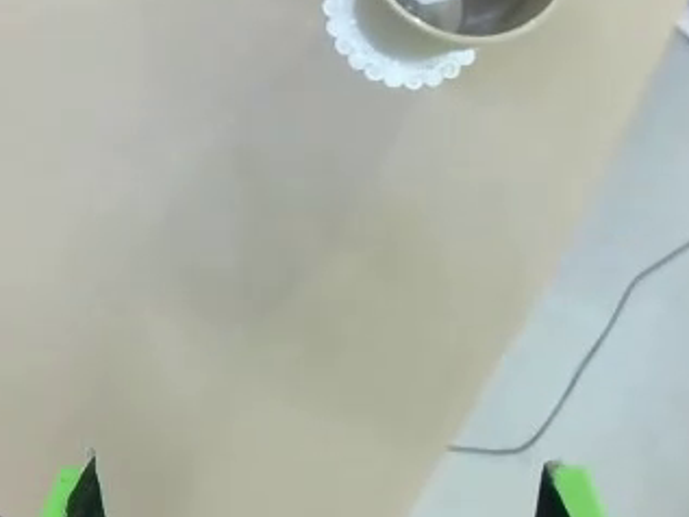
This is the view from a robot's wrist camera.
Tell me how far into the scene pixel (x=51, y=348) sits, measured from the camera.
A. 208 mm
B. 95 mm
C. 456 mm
C.

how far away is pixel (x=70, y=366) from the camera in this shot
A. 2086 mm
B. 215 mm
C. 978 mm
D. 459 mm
D.

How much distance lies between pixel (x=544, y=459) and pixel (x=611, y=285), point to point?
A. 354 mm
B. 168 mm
A.

